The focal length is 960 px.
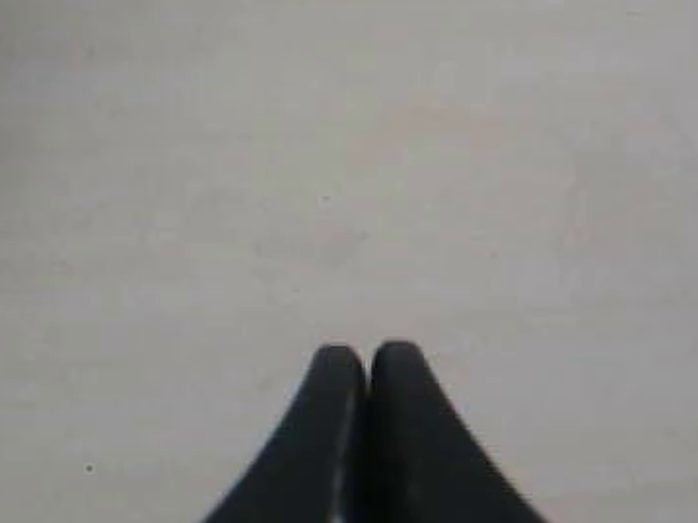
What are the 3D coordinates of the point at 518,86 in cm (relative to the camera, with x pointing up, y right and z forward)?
(9.1, 8.8, 48.9)

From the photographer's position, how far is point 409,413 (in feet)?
0.33

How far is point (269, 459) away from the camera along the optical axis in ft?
0.30

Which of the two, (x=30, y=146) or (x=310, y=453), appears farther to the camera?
(x=30, y=146)

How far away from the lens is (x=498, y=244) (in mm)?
400

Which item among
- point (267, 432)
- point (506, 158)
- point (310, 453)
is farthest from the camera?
point (506, 158)

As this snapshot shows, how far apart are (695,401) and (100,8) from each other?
0.42 metres

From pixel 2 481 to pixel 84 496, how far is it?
0.03 metres

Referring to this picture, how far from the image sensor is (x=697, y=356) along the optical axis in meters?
0.35

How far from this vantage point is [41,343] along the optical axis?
373 mm

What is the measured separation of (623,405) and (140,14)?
379mm

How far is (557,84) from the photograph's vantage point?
1.605 ft

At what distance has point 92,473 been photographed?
32.8 centimetres

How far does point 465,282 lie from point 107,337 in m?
0.14

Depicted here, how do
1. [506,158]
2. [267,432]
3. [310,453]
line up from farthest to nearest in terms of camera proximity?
[506,158], [267,432], [310,453]

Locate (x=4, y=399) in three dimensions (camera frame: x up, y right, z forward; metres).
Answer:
(-0.048, -0.122, 0.354)

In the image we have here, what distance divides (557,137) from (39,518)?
10.92 inches

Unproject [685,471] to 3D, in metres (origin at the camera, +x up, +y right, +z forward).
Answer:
(-0.067, 0.108, 0.316)

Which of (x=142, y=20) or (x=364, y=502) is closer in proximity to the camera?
(x=364, y=502)

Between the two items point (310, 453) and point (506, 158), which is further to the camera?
point (506, 158)

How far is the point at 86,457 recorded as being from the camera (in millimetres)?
333

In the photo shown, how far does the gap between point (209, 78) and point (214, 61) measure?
0.061 feet

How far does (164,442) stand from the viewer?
335mm
